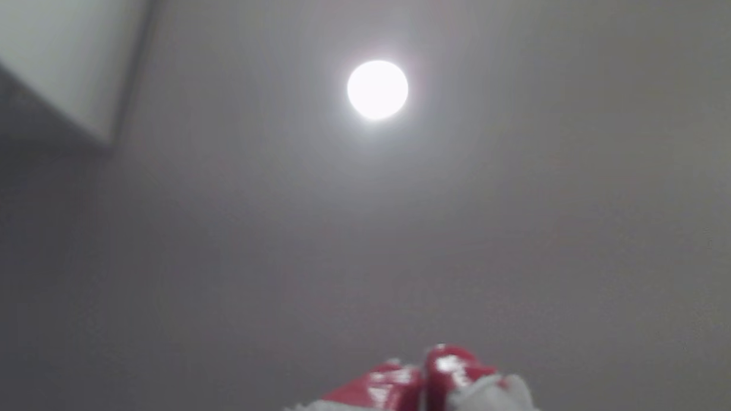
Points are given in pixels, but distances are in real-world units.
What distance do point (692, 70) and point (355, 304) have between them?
67.4 cm

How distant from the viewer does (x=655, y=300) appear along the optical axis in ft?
3.394

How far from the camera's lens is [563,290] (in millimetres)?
1041

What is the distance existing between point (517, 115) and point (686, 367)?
47.7 cm

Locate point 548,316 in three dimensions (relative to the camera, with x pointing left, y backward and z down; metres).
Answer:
(-0.267, -1.036, 0.162)

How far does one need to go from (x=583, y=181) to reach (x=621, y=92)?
0.164 m

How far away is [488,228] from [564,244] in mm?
118

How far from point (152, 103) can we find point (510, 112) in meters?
0.555

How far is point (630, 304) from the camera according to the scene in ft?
3.396

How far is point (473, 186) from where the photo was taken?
1.072 m

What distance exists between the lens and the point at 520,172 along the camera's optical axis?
1.074 metres

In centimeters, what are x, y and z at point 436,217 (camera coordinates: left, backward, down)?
(-10.3, -106.6, 1.7)

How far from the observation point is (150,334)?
104.9 centimetres

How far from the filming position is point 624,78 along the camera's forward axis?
43.22 inches

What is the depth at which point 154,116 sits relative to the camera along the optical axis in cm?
110.5

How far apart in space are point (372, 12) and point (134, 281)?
559mm

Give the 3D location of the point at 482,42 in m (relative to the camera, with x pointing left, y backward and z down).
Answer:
(-0.183, -1.113, -0.256)

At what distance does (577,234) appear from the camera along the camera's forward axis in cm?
105.5
